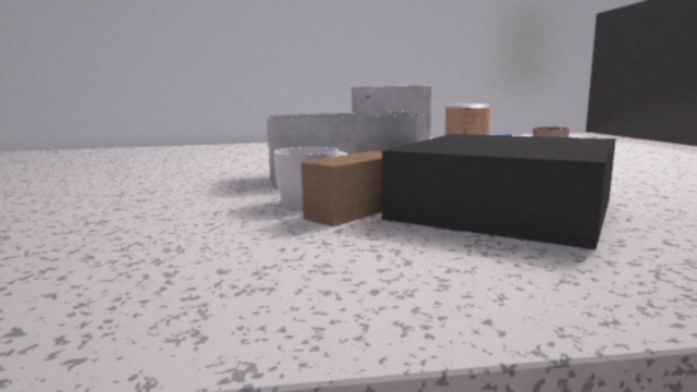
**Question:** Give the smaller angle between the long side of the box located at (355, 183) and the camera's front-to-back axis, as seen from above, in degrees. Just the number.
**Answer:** 44

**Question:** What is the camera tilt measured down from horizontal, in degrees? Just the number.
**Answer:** 13

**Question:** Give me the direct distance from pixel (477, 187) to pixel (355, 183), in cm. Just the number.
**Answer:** 12.5

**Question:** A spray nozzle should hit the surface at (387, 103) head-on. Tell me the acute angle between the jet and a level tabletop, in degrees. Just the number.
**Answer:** 0

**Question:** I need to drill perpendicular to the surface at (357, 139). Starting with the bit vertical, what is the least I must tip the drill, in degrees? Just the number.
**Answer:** 90

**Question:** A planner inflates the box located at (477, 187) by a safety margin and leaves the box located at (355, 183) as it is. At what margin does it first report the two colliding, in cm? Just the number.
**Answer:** 0.7

